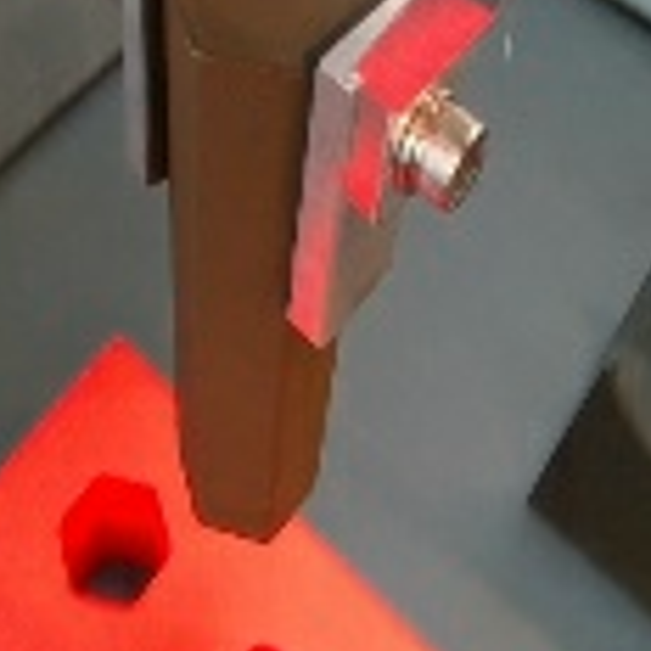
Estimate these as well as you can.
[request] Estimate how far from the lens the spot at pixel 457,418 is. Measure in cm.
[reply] about 37.7 centimetres
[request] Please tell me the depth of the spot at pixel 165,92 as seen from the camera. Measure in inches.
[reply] about 5.8 inches
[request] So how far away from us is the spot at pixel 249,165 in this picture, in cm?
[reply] about 13.5 centimetres
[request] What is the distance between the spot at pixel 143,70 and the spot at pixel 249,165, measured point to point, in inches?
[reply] about 1.0 inches
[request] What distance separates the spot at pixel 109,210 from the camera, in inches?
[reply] about 15.5 inches
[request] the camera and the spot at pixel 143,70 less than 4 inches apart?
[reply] no
